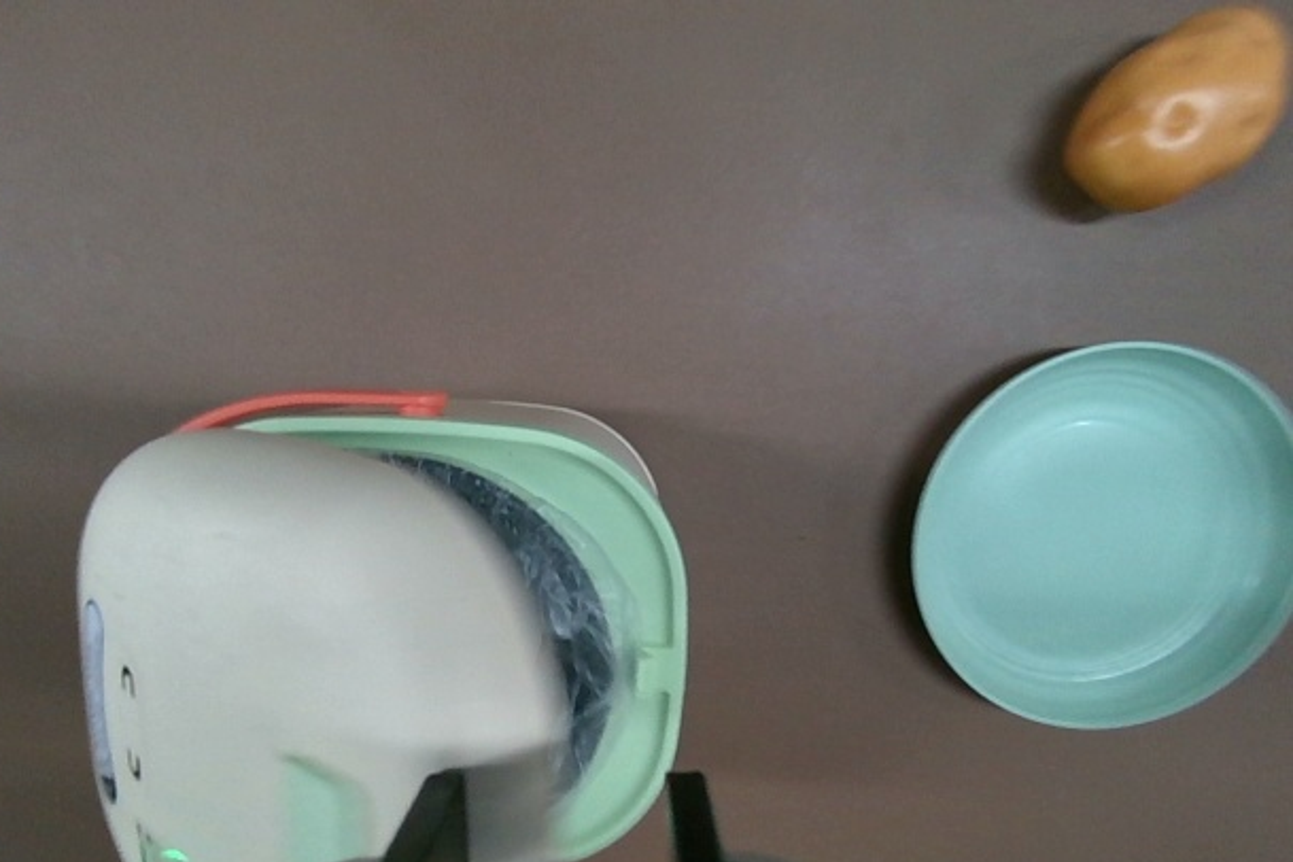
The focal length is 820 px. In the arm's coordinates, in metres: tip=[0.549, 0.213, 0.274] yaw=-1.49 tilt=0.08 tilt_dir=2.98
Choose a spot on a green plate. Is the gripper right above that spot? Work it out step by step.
Green plate: at (1102, 557)
Spot straight below the gripper: (573, 782)
Error right in the image ≈ 0.251 m
Error up in the image ≈ -0.030 m, ignoring height (the point only appears above the landing spot because of the viewpoint)
Image right, in the arm's axes = (cos(yaw), sin(yaw)) = (cos(-1.49), sin(-1.49)) = (0.081, -0.997)
Image up, in the arm's axes = (-sin(yaw), cos(yaw)) = (0.997, 0.081)
Move = error right * image right + error up * image up = 0.251 * (0.081, -0.997) + (-0.030) * (0.997, 0.081) = (-0.010, -0.253) m
Goal = tip + move = (0.549, 0.213) + (-0.010, -0.253) = (0.539, -0.040) m
Length of the move = sqrt((-0.010)^2 + (-0.253)^2) = 0.253 m
Lined up (within 0.02 m)? 0.253 >= 0.02, so no
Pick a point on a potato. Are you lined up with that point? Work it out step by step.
Potato: at (1187, 107)
Spot straight below the gripper: (573, 782)
Error right in the image ≈ 0.241 m
Error up in the image ≈ 0.175 m
Image right, in the arm's axes = (cos(yaw), sin(yaw)) = (cos(-1.49), sin(-1.49)) = (0.081, -0.997)
Image up, in the arm's axes = (-sin(yaw), cos(yaw)) = (0.997, 0.081)
Move = error right * image right + error up * image up = 0.241 * (0.081, -0.997) + 0.175 * (0.997, 0.081) = (0.194, -0.226) m
Goal = tip + move = (0.549, 0.213) + (0.194, -0.226) = (0.743, -0.013) m
Length of the move = sqrt(0.194^2 + (-0.226)^2) = 0.298 m
Lined up (within 0.02 m)? 0.298 >= 0.02, so no
